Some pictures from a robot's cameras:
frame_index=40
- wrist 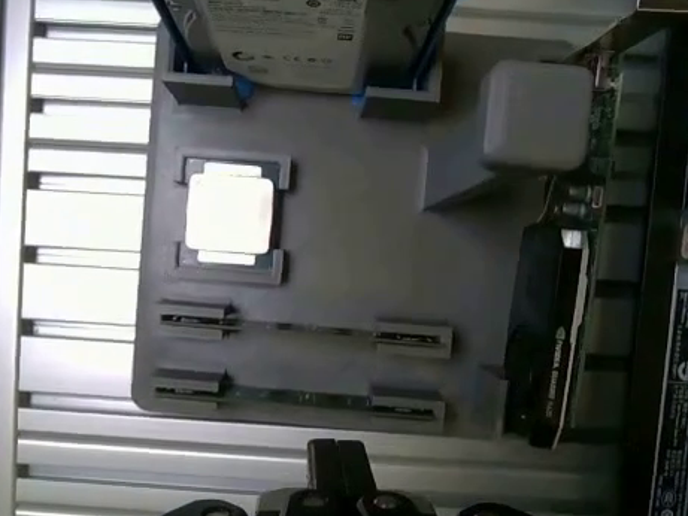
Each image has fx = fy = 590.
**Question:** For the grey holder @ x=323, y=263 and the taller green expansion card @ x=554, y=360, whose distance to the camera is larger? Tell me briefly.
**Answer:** That would be the grey holder.

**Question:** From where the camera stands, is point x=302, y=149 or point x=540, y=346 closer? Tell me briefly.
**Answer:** I'd say point x=540, y=346.

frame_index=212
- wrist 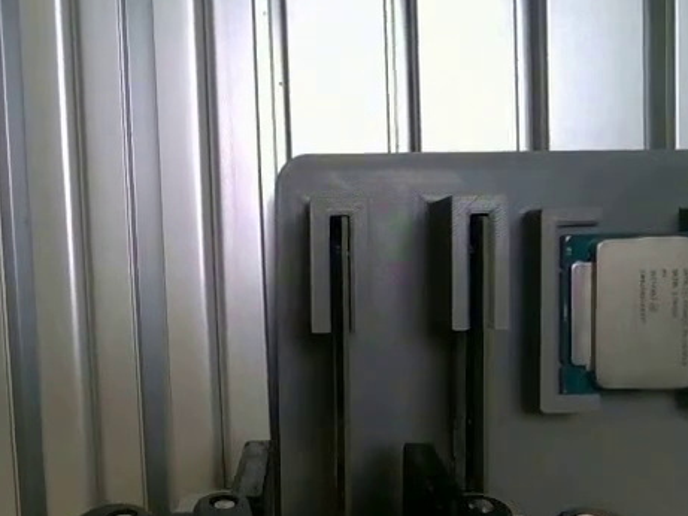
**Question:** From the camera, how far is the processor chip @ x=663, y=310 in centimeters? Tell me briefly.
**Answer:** Approximately 16.8 centimeters.

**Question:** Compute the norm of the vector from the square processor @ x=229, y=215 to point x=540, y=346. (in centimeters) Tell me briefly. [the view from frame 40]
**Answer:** roughly 15.4 centimeters

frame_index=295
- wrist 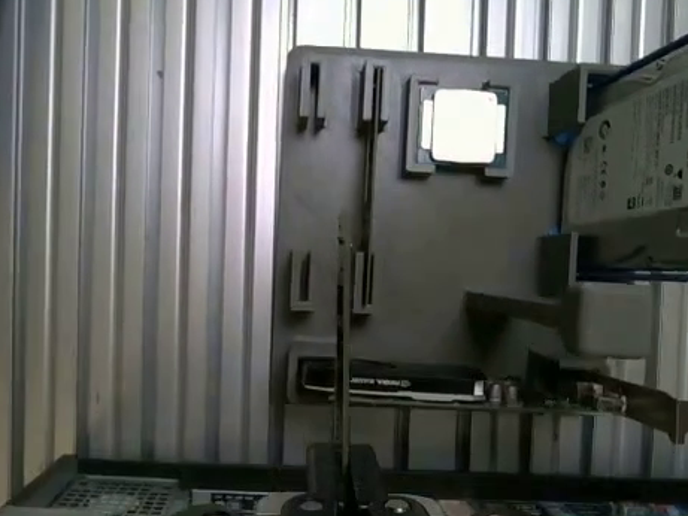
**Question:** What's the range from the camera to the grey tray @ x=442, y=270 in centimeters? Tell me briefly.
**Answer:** About 36.4 centimeters.

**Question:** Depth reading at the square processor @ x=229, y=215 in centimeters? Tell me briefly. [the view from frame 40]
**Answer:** I'd estimate 28.7 centimeters.

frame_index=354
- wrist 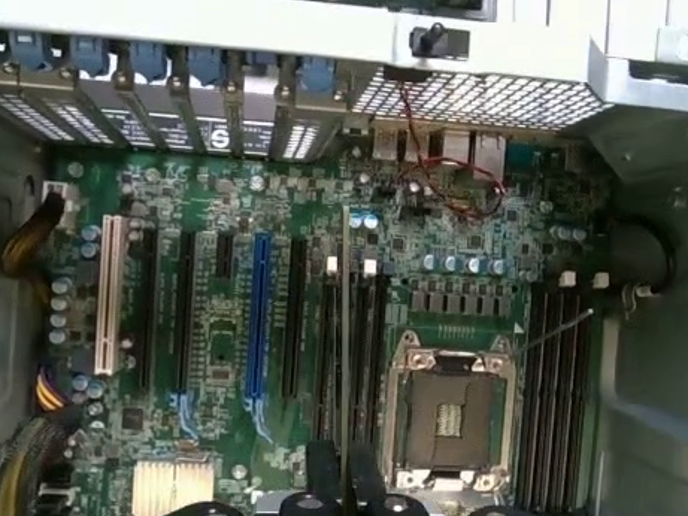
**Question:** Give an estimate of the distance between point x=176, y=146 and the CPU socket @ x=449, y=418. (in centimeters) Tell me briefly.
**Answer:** ~21.9 centimeters

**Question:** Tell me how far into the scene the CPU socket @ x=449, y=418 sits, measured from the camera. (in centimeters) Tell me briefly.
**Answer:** The depth is 34.7 centimeters.

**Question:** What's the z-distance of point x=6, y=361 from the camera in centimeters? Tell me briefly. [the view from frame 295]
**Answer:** About 33.6 centimeters from the camera.

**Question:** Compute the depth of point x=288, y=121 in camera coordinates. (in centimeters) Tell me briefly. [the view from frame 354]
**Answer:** Roughly 24.8 centimeters from the viewpoint.

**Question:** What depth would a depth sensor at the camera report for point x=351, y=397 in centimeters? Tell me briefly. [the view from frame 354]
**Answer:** Roughly 33.5 centimeters from the viewpoint.

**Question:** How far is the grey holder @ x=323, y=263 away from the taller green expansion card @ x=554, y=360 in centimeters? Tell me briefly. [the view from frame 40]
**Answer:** Looks like 12.0 centimeters.

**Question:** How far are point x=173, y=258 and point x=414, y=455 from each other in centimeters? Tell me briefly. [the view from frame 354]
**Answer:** It's about 17.9 centimeters.

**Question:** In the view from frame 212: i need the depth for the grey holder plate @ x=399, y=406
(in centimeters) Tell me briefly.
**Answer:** Looks like 17.4 centimeters.

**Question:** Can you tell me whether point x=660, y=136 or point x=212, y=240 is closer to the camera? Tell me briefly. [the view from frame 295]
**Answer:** Point x=660, y=136, by the look of it.

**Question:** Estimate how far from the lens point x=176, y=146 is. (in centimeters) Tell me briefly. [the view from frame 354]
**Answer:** Around 31.2 centimeters.

